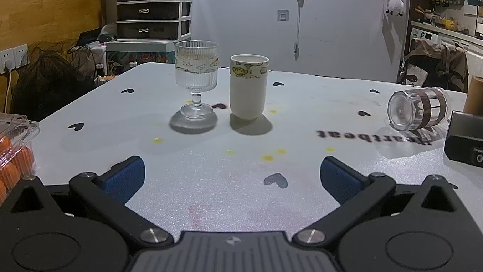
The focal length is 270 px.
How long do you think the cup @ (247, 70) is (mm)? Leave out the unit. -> 108
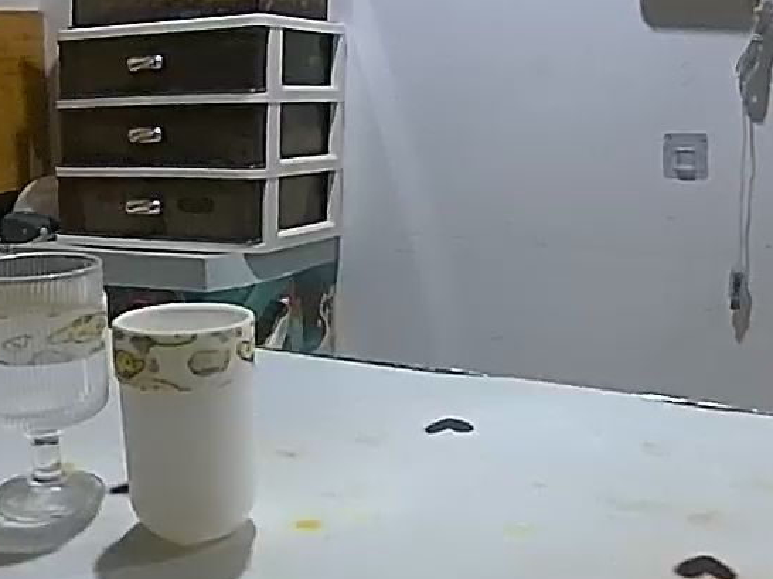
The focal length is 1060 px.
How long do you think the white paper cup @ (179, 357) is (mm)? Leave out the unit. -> 110
